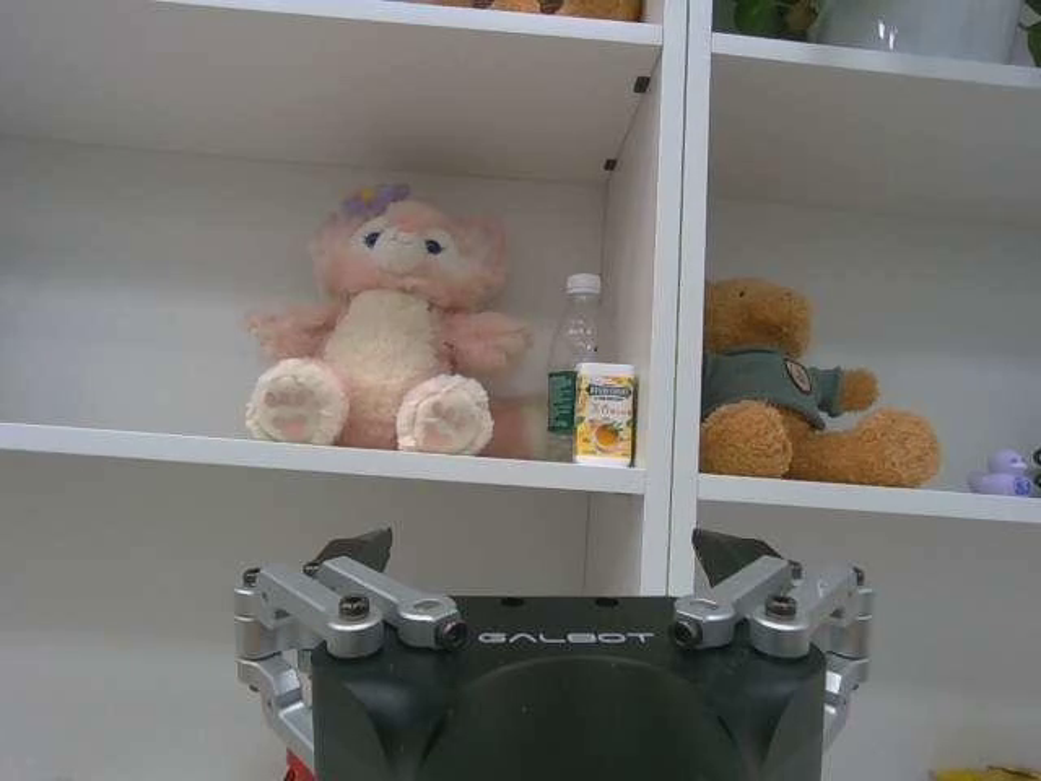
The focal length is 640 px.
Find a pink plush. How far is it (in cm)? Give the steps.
Pixel: (378, 366)
Edges: (284, 312), (523, 324)
Apparent size = sqrt((523 - 284)^2 + (324 - 312)^2) = 239 px
Actual size ≈ 21.3 cm
Distance = focal length * actual size / apparent size = 640 * 21.3 / 239 = 57.0 cm
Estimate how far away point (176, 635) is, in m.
0.640
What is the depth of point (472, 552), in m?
0.667
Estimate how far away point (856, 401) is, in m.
0.620
